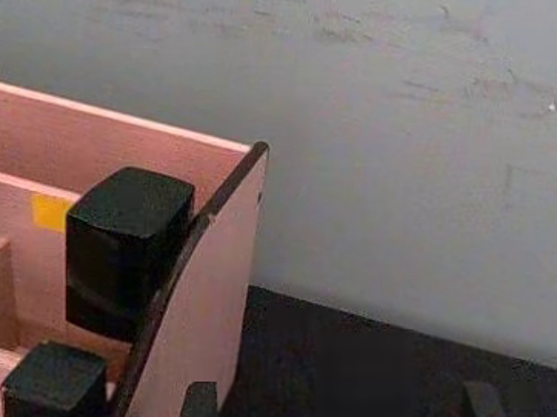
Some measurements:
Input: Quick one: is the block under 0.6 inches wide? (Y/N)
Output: N
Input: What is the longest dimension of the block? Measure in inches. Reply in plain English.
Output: In real life, the block is about 2.1 inches long.
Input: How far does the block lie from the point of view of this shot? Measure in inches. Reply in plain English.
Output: The block sits 6.7 inches from the camera.
